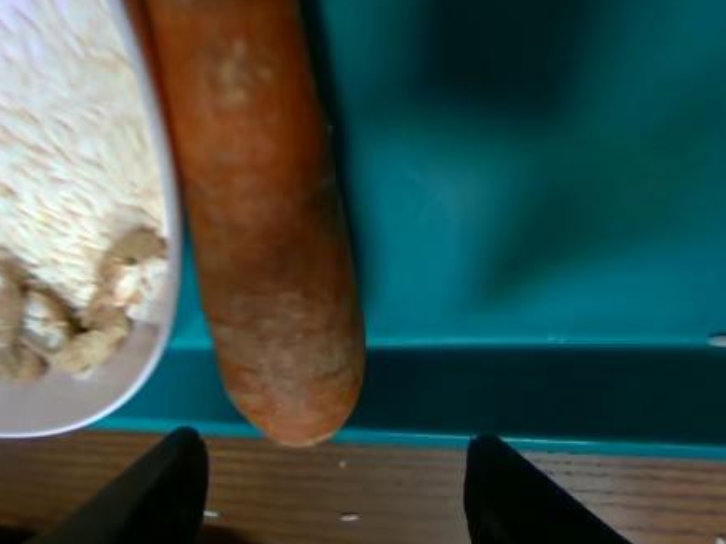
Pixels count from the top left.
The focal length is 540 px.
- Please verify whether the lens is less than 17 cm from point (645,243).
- yep
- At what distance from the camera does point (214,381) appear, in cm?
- about 13.2 cm
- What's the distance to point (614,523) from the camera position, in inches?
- about 5.9 in
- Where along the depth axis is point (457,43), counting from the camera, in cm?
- about 8.1 cm
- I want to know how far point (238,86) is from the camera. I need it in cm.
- about 7.0 cm
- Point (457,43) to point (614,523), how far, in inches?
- about 5.3 in
